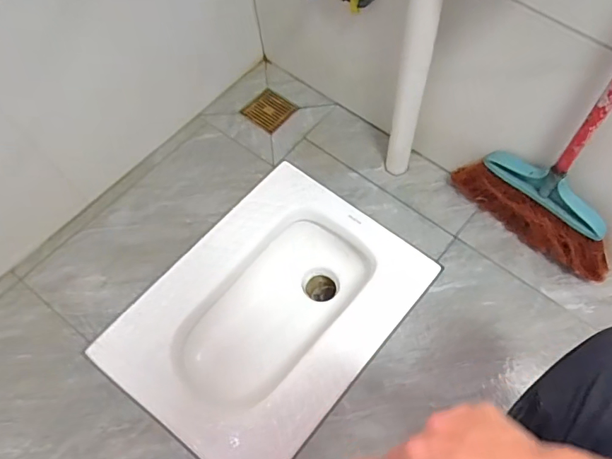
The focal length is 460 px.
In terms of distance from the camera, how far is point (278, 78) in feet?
3.80

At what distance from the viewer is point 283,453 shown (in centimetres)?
74.3

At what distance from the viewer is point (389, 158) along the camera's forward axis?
3.262ft

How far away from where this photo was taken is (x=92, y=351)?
0.86 meters

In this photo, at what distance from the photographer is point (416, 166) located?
3.390ft

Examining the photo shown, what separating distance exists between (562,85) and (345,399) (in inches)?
24.10

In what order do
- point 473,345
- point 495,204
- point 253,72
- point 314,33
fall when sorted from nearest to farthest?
point 473,345 < point 495,204 < point 314,33 < point 253,72

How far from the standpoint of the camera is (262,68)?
1176 millimetres

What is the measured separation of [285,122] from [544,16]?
0.59 metres

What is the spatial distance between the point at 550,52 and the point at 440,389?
56.7 centimetres

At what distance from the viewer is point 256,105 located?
1.13m

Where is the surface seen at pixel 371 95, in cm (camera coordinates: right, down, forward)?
(14.6, -28.6, 102.1)

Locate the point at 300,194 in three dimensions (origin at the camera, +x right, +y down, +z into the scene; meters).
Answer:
(-0.007, -0.071, 0.989)

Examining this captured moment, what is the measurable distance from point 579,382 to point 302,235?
710 millimetres

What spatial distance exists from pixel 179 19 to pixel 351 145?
1.353 ft

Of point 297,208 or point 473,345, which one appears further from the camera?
point 297,208

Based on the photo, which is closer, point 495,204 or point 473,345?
point 473,345

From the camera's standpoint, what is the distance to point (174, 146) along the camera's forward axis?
107.9cm

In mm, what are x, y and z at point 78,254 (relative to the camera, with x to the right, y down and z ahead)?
(-444, 55, 964)

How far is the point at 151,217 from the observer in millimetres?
990

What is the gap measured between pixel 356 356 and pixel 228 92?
2.275 ft

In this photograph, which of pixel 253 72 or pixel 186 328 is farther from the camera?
pixel 253 72

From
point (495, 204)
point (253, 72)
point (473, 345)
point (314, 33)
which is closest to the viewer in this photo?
point (473, 345)
